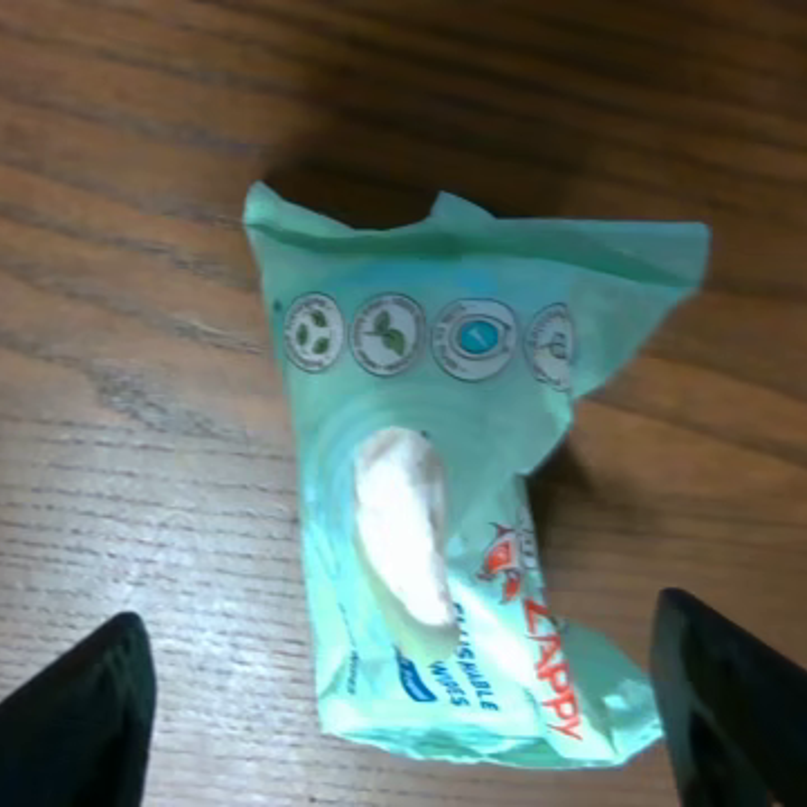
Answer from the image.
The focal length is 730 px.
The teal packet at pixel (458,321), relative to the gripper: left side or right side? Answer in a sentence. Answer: To center on the teal packet, the arm must translate right.
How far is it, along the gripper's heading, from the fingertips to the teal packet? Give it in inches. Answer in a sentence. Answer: Depth-wise, along the approach, the teal packet lies in front of the fingers by 1.5 inches.
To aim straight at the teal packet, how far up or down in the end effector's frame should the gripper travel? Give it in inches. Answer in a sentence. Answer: The gripper's vertical error to the teal packet, expressed in its own frame, is 1.3 inches up.
